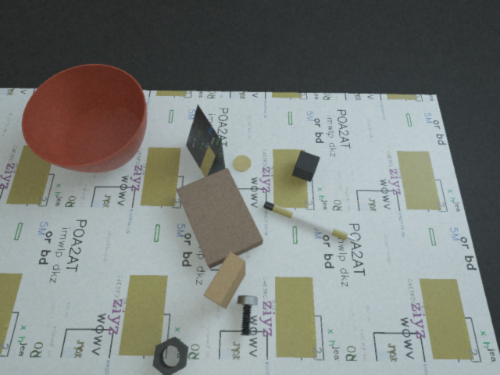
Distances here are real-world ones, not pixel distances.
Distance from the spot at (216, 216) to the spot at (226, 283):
112 mm
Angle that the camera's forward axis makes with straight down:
22°
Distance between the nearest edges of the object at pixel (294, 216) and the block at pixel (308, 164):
48 mm
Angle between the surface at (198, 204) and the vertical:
90°
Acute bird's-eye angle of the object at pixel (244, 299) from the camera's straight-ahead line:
2°
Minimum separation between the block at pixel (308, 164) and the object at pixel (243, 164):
56 mm
